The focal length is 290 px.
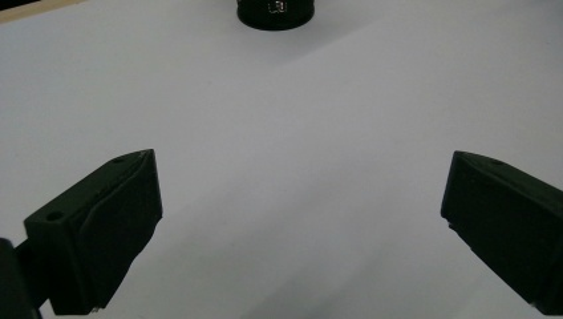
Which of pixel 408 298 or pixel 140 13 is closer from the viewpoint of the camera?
pixel 408 298

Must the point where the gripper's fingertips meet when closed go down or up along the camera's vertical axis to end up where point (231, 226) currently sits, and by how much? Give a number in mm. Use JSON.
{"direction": "down", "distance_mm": 29}

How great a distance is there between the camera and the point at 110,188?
0.229ft

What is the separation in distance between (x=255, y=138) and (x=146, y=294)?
11.1 cm

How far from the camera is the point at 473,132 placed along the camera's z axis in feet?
0.661

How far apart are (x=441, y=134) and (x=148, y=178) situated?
0.627ft

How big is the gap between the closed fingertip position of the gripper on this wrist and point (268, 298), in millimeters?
65

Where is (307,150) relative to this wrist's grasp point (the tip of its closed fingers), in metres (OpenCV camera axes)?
(0.007, -0.013, 0.079)

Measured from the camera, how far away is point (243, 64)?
0.253 metres

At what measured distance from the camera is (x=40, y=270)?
58mm

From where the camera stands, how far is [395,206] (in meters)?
0.166

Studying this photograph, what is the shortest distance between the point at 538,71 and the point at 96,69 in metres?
0.380

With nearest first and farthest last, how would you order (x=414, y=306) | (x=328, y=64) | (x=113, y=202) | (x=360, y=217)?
(x=113, y=202), (x=414, y=306), (x=360, y=217), (x=328, y=64)

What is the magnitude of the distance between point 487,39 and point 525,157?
0.149 meters

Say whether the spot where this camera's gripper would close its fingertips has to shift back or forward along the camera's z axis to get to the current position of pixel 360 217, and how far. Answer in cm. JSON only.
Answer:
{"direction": "forward", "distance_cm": 4.9}

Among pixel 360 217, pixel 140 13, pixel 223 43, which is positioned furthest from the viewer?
pixel 140 13

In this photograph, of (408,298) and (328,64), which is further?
(328,64)

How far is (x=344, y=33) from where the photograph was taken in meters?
0.283

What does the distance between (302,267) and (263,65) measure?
17.5 cm

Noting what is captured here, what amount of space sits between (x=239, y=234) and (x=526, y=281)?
0.397ft

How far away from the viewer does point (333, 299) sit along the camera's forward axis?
0.448 feet

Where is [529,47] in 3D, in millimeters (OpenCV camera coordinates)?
(230, -105, 266)

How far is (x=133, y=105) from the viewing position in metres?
0.220

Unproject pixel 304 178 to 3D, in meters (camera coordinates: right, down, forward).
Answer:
(0.014, 0.012, 0.179)

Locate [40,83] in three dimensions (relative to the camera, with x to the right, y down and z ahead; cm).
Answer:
(-20.1, -6.4, 23.8)

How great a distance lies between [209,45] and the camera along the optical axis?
10.70 inches

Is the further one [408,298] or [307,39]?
[307,39]
